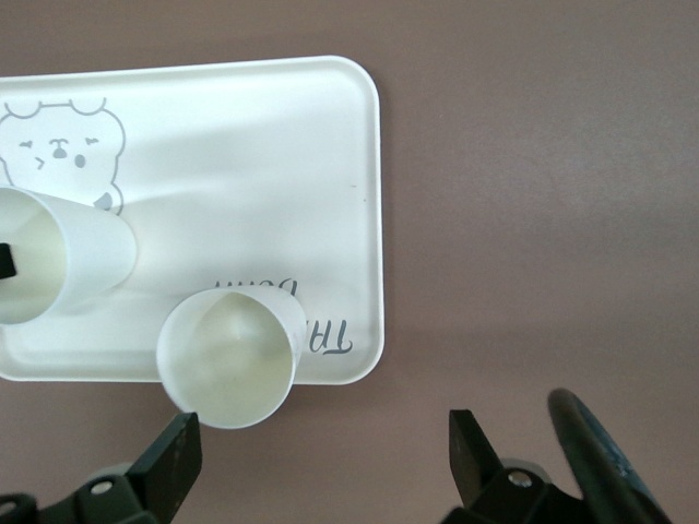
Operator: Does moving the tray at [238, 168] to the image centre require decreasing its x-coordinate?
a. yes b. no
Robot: b
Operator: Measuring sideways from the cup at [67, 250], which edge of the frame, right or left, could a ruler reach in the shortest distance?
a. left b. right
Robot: a
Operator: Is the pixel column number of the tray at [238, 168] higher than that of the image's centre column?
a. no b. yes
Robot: a
